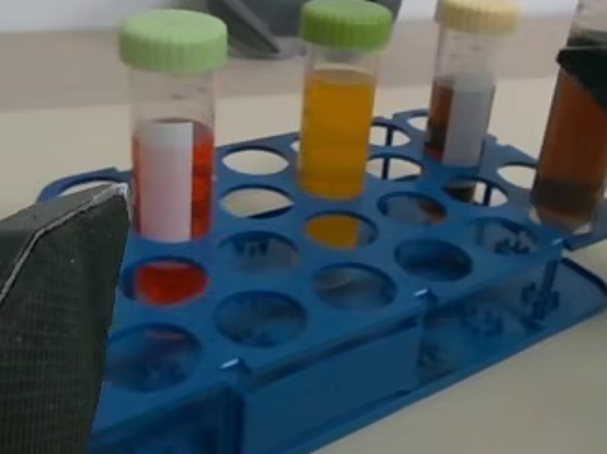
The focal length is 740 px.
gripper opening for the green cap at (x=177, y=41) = 3.3 centimeters.
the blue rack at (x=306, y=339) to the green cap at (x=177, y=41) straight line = 9.5 centimeters.
